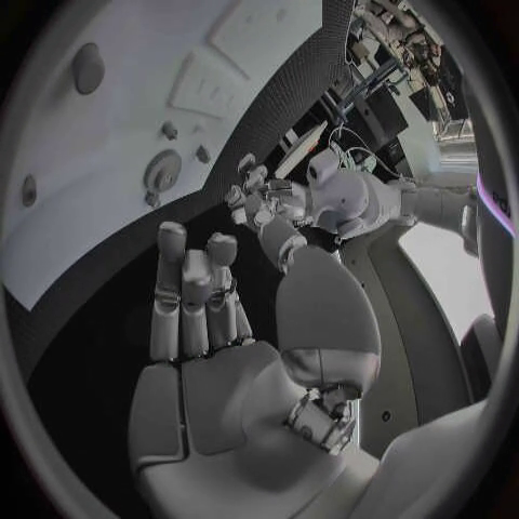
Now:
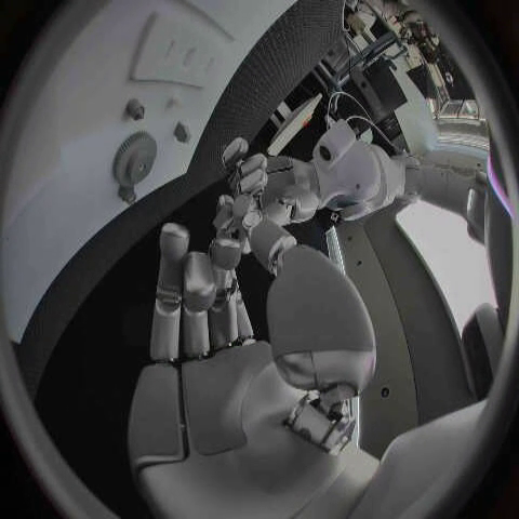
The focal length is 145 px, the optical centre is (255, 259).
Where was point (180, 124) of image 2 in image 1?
[201, 147]
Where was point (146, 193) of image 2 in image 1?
[169, 201]
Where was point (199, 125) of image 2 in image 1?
[217, 150]
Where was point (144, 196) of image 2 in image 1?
[166, 203]
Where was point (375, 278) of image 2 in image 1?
[378, 301]
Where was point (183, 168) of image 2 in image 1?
[201, 183]
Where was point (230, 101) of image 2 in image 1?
[244, 129]
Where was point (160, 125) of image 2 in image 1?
[186, 146]
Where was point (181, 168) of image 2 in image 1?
[199, 183]
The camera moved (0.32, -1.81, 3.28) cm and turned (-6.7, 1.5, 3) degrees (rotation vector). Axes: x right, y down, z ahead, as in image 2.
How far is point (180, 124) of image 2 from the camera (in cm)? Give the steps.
Same point in image 1: (201, 147)
Lens distortion: too large to triangulate
Estimated depth ≈ 15.5 cm
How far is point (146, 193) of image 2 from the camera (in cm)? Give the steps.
Same point in image 1: (169, 201)
Lens distortion: too large to triangulate
Estimated depth ≈ 19.6 cm
